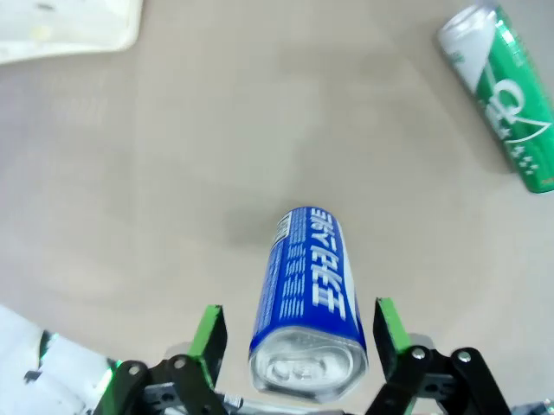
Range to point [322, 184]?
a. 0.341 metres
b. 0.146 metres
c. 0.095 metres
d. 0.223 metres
d
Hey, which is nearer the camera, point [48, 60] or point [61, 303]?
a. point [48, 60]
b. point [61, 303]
a
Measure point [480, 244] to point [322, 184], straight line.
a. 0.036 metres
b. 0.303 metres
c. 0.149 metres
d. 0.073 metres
c
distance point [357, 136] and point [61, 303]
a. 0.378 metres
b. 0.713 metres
a
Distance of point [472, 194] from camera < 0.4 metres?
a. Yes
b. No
a
